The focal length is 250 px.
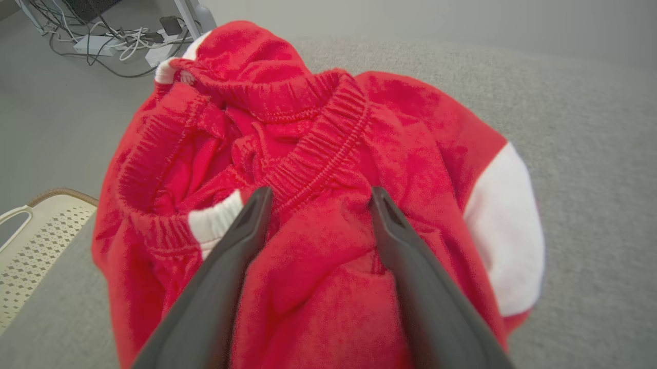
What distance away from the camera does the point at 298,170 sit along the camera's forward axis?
0.106m

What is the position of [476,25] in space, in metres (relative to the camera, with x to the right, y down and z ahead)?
(0.252, -0.261, 0.425)

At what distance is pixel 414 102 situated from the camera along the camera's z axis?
0.132 metres

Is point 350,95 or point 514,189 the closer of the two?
point 514,189

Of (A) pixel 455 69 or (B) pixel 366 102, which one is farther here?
(A) pixel 455 69

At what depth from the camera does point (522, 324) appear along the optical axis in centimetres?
8.9

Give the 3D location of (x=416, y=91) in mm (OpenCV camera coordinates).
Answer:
(46, -45, 133)

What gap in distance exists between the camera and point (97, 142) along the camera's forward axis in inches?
30.83

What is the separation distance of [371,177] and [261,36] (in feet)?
0.416

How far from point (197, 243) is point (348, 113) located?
79mm

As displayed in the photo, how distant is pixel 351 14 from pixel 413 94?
0.448m

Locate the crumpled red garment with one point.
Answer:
[318,127]

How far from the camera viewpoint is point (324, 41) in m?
0.237

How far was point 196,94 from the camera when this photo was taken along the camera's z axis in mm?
136

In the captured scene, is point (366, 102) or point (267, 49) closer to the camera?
point (366, 102)

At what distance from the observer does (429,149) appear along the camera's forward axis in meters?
0.109

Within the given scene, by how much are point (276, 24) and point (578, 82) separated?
0.568 m

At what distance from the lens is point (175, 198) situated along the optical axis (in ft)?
0.405
